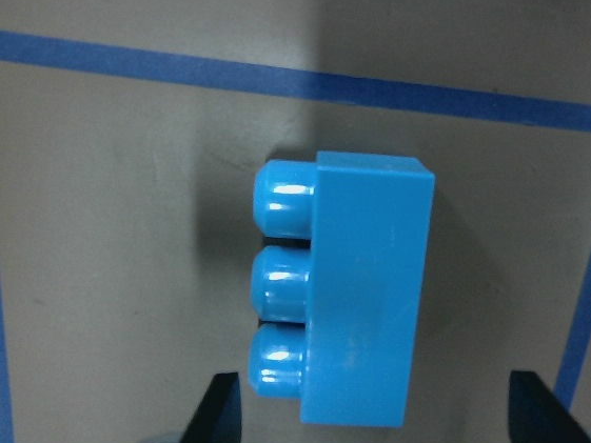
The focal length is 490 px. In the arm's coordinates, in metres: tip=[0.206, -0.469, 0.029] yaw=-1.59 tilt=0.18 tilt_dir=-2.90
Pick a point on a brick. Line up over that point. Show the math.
Brick: pixel (352, 305)
Going straight down, the gripper lands at: (376, 375)
Gap right in the picture ≈ -0.009 m
Gap up in the picture ≈ 0.027 m
Picture right, in the arm's axes = (cos(yaw), sin(yaw)) = (cos(-1.59), sin(-1.59)) = (-0.019, -1.000)
Picture up, in the arm's axes = (-sin(yaw), cos(yaw)) = (1.000, -0.019)
Move = gap right × picture right + gap up × picture up = -0.009 × (-0.019, -1.000) + 0.027 × (1.000, -0.019) = (0.027, 0.008) m
Goal = tip + move = (0.206, -0.469) + (0.027, 0.008) = (0.233, -0.461) m
Length of the move = √(0.027² + 0.008²) = 0.028 m
Lined up already (within 0.02 m)? 0.028 ≥ 0.02, so no
